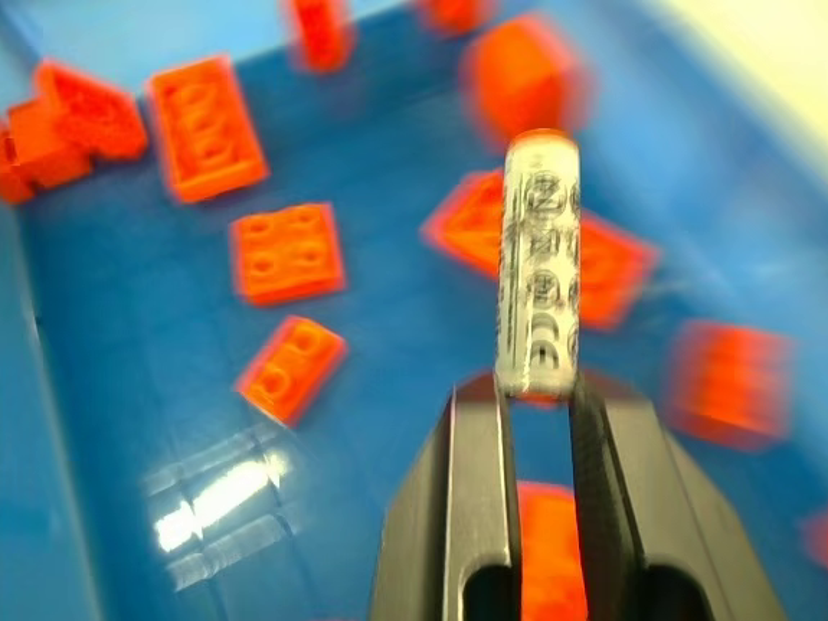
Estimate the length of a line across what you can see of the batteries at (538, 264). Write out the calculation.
Physical span ≈ 1.5 cm
Edges: (499, 263), (578, 267)
Apparent span = √((578 - 499)² + (267 - 263)²) = 79 px
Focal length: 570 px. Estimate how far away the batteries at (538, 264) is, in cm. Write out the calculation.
Distance from the camera = focal length · physical span / apparent span = 570 · 1.5 / 79 = 10.8 cm
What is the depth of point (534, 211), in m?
0.107
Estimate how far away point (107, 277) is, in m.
0.200
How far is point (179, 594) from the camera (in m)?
0.156
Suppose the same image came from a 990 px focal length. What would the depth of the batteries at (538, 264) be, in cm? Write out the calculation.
Distance from the camera = focal length · physical span / apparent span = 990 · 1.5 / 79 = 18.8 cm
